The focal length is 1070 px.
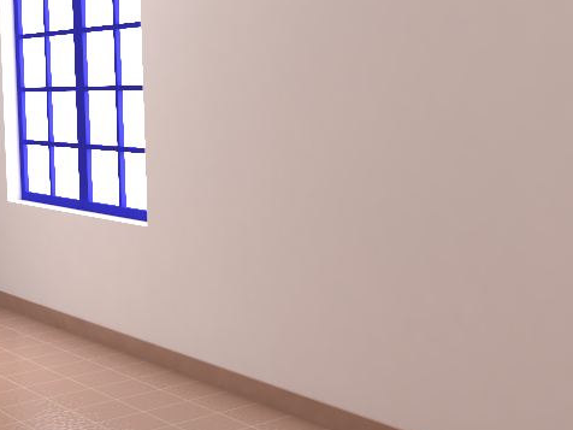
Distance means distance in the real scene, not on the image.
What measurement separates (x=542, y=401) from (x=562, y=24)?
4.11ft

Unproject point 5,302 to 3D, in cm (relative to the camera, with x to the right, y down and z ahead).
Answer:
(-184, 57, 699)

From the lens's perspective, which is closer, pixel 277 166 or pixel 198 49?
pixel 277 166

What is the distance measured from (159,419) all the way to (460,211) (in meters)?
1.69

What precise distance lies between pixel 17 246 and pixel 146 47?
204 centimetres

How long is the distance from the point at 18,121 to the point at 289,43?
2.93m

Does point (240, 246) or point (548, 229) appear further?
point (240, 246)

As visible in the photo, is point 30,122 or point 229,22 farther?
point 30,122

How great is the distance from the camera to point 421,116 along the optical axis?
155 inches

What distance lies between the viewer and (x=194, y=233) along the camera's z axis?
17.0 ft

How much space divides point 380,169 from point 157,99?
1630 millimetres

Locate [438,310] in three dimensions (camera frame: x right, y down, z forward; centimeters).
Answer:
(56, 35, 397)

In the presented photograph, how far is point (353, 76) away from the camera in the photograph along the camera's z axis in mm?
4194

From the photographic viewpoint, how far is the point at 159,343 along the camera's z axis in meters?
5.54

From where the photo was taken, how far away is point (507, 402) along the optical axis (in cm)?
376

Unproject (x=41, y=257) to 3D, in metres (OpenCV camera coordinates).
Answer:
(-1.50, 0.26, 6.54)

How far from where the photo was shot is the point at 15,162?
6.85m

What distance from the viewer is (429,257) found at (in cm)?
397

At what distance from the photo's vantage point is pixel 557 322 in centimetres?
355

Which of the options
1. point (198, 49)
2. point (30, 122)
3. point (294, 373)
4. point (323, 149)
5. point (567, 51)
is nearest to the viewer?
point (567, 51)

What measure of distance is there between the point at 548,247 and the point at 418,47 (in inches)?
34.9

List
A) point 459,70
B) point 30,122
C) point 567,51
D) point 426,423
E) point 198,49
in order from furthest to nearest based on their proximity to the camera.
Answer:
point 30,122 → point 198,49 → point 426,423 → point 459,70 → point 567,51

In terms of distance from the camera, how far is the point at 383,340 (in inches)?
166
